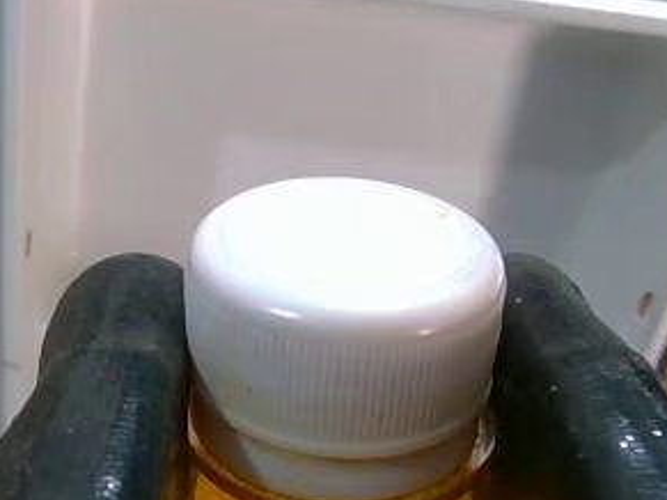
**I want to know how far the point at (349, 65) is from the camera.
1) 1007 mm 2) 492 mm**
2

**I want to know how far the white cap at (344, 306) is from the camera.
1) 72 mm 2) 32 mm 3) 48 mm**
1

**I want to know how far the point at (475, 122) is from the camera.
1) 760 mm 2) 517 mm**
2

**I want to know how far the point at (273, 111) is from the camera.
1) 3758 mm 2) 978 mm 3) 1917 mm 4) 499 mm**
4

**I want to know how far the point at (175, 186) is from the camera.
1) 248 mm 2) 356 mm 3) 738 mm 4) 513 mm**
4

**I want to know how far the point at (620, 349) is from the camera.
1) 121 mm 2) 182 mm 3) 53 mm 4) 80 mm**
4

